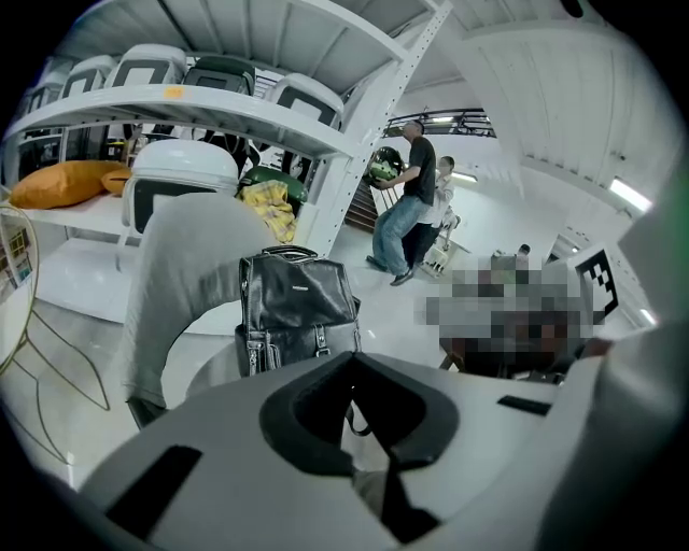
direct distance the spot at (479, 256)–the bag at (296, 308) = 4.25 m
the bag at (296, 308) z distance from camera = 0.31 m
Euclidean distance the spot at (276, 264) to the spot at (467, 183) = 4.72 m
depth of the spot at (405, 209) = 1.60 m
